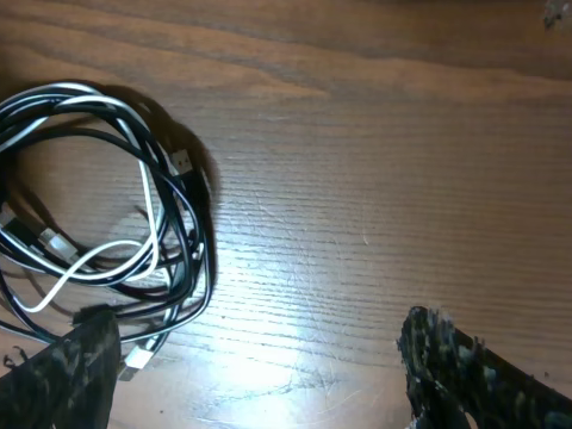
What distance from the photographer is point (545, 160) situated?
215mm

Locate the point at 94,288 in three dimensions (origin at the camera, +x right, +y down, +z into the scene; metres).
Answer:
(-0.128, 0.050, 0.248)

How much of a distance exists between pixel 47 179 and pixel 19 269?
0.070 m

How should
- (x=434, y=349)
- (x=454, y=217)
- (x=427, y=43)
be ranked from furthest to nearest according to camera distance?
(x=454, y=217), (x=427, y=43), (x=434, y=349)

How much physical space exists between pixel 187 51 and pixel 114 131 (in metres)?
0.062

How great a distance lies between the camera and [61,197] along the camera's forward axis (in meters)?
0.230

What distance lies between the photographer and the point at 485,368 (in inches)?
2.71

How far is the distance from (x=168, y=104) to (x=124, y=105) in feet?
0.078

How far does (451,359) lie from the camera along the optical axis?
79 millimetres

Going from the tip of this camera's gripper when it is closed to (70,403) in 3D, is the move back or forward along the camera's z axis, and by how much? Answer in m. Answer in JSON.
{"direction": "back", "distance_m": 0.024}

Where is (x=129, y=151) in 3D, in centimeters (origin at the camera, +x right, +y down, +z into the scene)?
(-8.9, -3.5, 21.2)

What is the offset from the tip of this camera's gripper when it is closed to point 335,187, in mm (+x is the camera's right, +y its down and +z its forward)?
(36, -50, 128)

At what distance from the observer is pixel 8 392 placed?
2.26 inches

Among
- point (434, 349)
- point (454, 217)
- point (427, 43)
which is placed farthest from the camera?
point (454, 217)

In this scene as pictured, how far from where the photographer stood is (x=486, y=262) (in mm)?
234

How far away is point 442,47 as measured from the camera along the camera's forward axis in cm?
20.0

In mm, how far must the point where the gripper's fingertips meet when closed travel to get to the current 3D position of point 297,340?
167

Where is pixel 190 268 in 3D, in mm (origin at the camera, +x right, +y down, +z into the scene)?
(-59, 33, 231)

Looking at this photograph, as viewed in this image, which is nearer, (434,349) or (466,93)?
(434,349)

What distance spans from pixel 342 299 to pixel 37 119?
210mm

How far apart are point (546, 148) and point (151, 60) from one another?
0.216 meters

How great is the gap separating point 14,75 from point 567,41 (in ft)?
0.961

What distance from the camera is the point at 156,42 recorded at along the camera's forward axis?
202mm

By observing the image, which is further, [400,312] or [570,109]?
[400,312]

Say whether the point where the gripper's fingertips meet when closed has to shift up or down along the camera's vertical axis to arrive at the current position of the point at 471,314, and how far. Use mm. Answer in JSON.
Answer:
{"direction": "down", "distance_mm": 26}

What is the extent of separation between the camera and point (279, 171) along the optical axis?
22.1 cm

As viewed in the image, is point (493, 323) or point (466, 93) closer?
point (466, 93)
